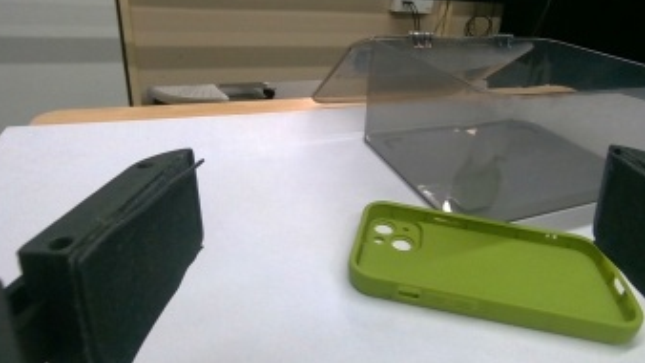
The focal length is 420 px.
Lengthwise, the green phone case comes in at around 6 in.
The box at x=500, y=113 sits 10 in from the camera.
